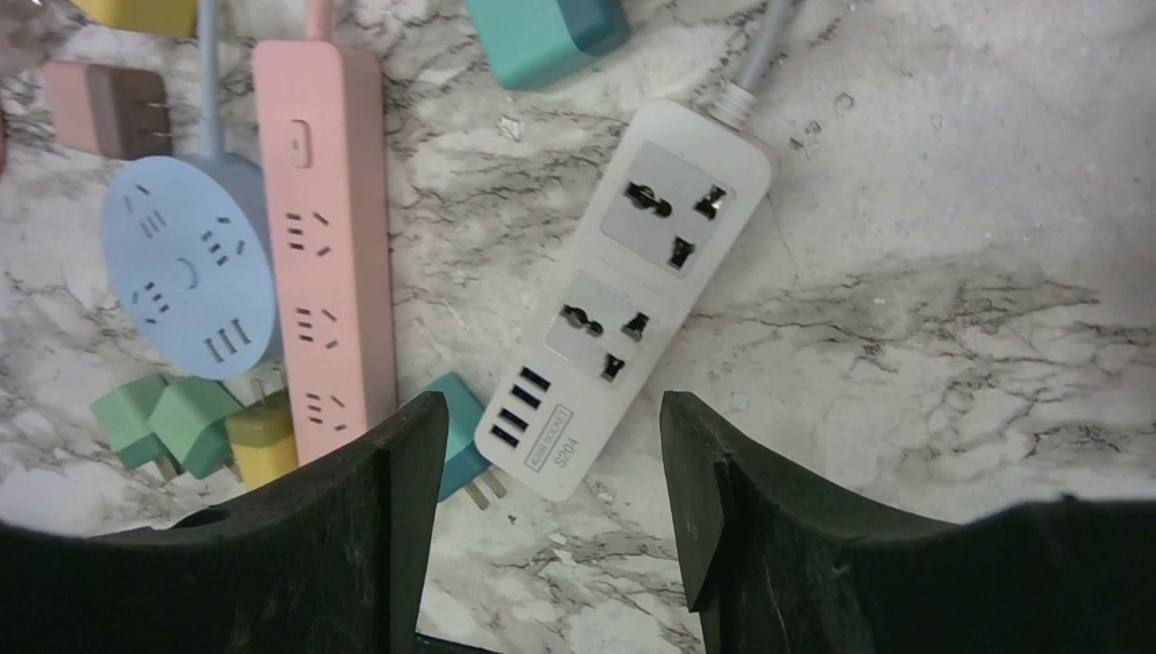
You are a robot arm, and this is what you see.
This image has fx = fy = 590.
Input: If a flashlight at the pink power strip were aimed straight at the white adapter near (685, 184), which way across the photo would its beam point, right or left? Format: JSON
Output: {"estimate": "right"}
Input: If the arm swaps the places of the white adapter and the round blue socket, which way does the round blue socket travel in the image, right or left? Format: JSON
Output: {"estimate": "right"}
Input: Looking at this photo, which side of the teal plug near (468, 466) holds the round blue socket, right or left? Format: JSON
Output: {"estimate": "left"}
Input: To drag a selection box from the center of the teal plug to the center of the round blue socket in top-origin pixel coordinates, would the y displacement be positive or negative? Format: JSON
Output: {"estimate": "negative"}
